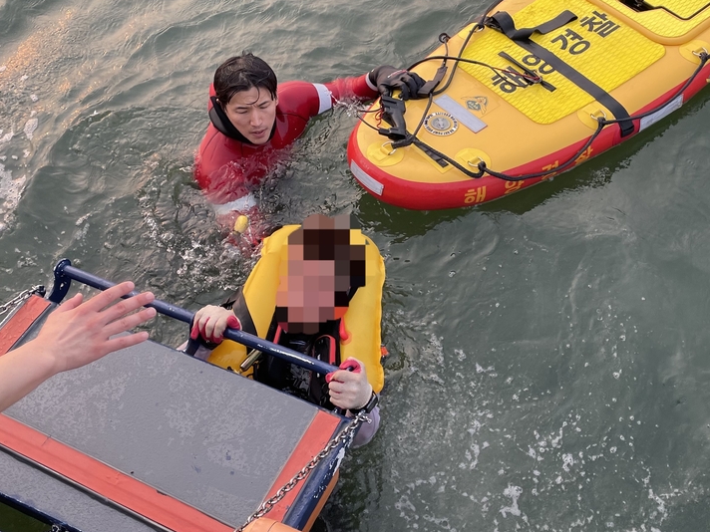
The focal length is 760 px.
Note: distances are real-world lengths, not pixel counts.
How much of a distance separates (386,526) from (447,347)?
1.09 m

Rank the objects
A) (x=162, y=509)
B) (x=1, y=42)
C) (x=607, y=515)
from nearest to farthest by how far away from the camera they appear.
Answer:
(x=162, y=509) → (x=607, y=515) → (x=1, y=42)

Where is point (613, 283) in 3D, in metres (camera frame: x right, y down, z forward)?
(1.60, 0.11, 4.56)

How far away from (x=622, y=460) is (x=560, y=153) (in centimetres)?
192

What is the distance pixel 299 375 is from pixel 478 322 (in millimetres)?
1311

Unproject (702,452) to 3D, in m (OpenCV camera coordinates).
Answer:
(1.84, 0.99, 3.92)

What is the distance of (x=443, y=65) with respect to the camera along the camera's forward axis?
5.07 m

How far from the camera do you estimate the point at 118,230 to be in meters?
5.03

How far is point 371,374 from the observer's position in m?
3.61

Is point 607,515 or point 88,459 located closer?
point 88,459

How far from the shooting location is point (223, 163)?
4.49 m

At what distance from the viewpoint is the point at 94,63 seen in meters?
6.11

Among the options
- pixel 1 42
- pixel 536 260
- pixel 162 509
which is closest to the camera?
pixel 162 509

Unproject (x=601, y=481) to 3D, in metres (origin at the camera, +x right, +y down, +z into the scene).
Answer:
(1.28, 1.12, 3.88)

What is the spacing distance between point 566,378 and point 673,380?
596 mm

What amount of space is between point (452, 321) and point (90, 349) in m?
2.83

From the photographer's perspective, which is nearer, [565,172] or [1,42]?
[565,172]

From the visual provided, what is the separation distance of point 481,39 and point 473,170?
4.08 feet

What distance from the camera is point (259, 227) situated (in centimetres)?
471

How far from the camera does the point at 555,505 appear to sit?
3.82 m

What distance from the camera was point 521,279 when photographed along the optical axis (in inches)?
183

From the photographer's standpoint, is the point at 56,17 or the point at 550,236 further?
the point at 56,17

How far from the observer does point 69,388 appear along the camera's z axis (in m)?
3.18
